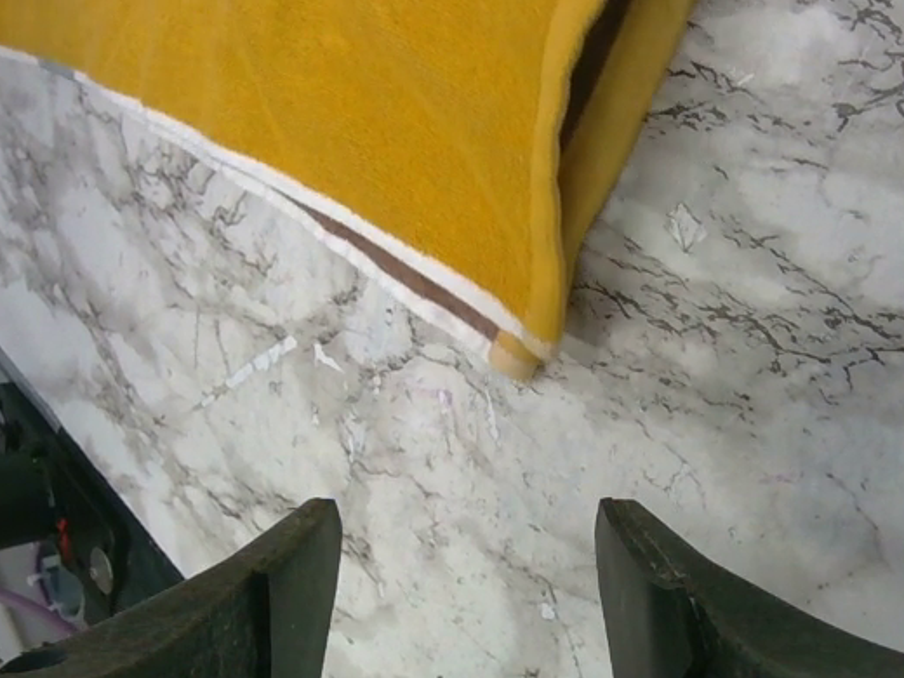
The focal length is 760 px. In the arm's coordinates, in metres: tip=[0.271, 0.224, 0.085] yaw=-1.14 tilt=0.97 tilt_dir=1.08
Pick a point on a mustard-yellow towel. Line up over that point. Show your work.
Mustard-yellow towel: at (425, 119)
Going straight down, the gripper lands at: (655, 454)
Gap right in the picture ≈ -0.071 m
Gap up in the picture ≈ 0.094 m
Picture right, in the arm's axes = (cos(yaw), sin(yaw)) = (cos(-1.14), sin(-1.14)) = (0.418, -0.909)
Picture up, in the arm's axes = (-sin(yaw), cos(yaw)) = (0.909, 0.418)
Move = gap right × picture right + gap up × picture up = -0.071 × (0.418, -0.909) + 0.094 × (0.909, 0.418) = (0.056, 0.104) m
Goal = tip + move = (0.271, 0.224) + (0.056, 0.104) = (0.327, 0.328) m
Length of the move = √(0.056² + 0.104²) = 0.118 m
Lined up already (within 0.02 m)? 0.118 ≥ 0.02, so no
